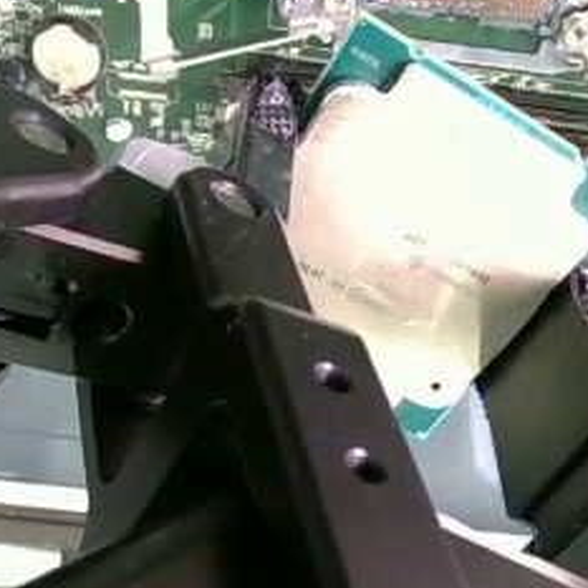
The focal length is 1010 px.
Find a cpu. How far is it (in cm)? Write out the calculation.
Location: (455, 248)
Endpoints: (303, 130), (529, 316)
Size in the image = sqrt((529 - 303)^2 + (316 - 130)^2) = 293 px
True size: about 4.4 cm
Distance = focal length * true size / size in the image = 1010 * 4.4 / 293 = 15.2 cm
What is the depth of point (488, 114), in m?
0.136
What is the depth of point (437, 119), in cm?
13.7
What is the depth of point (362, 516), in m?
0.080
